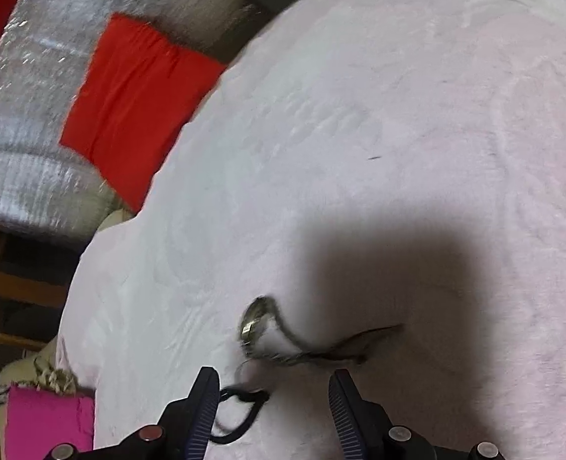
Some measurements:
please estimate depth for the pendant at (257, 324)
Measure in mm. 179 millimeters
Say which is nearer to the lens: the spot at pixel (304, 412) or the spot at pixel (186, 91). the spot at pixel (304, 412)
Which is more close to camera, the spot at pixel (449, 231) or the spot at pixel (312, 267)? the spot at pixel (449, 231)
Depth to the spot at pixel (342, 298), please. Measure in mm. 147 millimeters
Tell me the distance from the viewpoint to the spot at pixel (495, 101). Measure in mm. 116 millimeters
What's the camera depth reading for the spot at pixel (64, 380) in mm? 579 millimeters
Next, the distance between the spot at pixel (449, 231) and the pendant at (257, 324). Measure in mm. 122 millimeters
